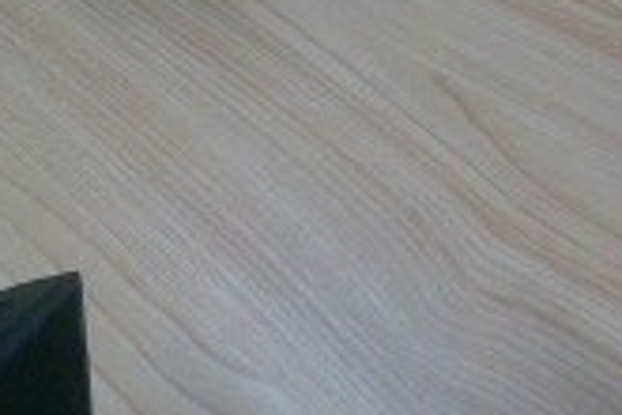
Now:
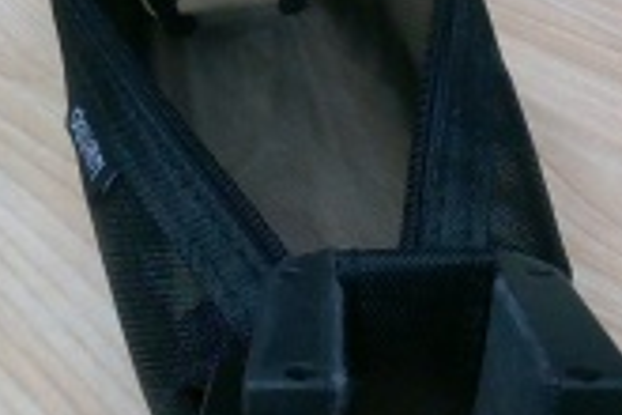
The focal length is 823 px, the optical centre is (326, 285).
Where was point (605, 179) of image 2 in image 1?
[543, 145]
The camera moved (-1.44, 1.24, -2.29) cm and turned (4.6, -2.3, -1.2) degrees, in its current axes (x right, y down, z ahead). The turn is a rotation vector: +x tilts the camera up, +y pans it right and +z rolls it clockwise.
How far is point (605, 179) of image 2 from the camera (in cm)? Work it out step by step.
Same point in image 1: (543, 145)
Lens distortion: small
With the camera's turn undone = (543, 145) rotated by (-4.6, 2.3, 1.2) degrees = (579, 216)
Parallax in y = 216 - 179 = 37 px
Pixels from centre = 216 - 285 = -69 px
Depth = (focal length × move down - pixels from centre × move ahead) / parallax = (823 × 1.24 - (-69) × (-2.29)) / 37 = (1020.52 - 158.01) / 37 = 862.51 / 37 = 23.3 cm
